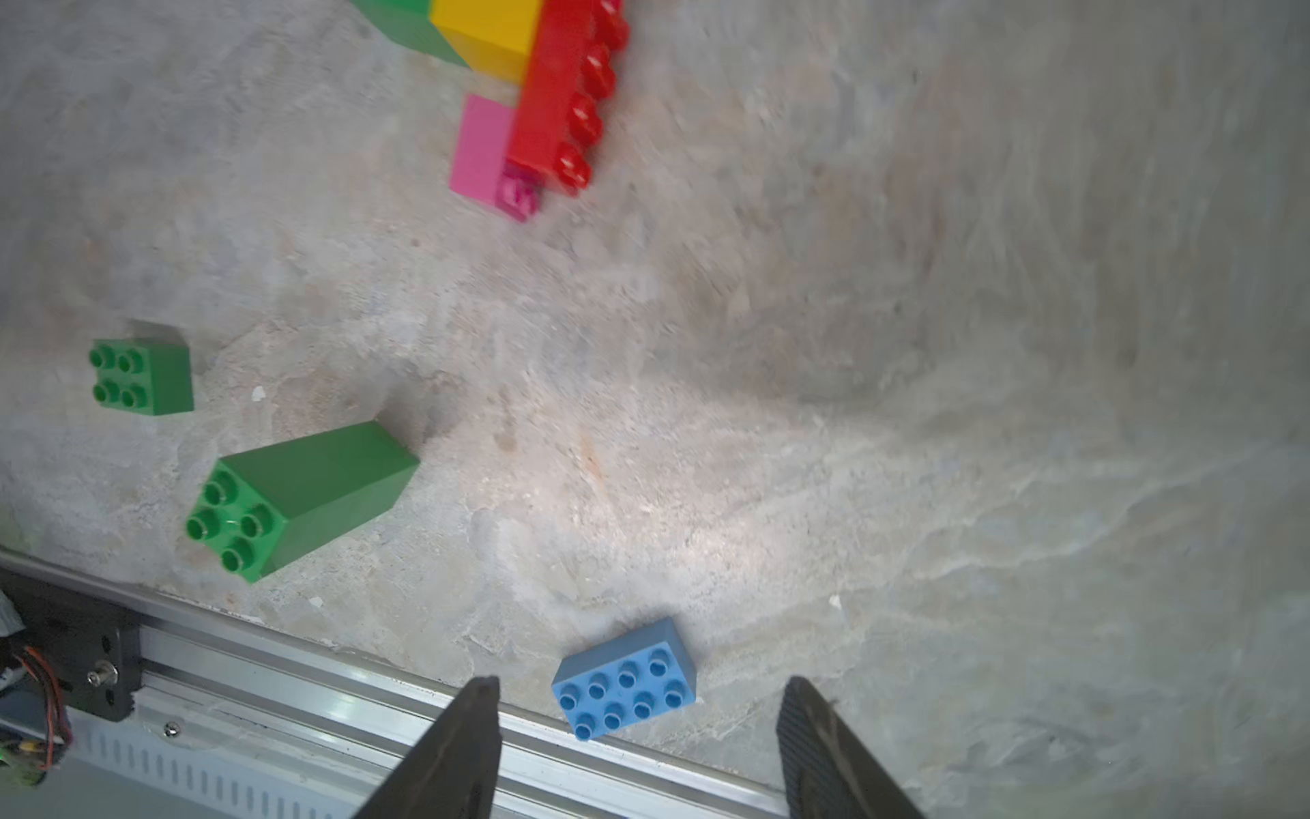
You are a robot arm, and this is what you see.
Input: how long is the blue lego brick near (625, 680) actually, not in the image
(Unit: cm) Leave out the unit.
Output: 6.6
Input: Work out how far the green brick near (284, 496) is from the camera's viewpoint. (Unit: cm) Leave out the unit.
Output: 16.8
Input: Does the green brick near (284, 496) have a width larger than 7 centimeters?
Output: No
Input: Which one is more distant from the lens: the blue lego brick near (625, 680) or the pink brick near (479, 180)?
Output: blue lego brick
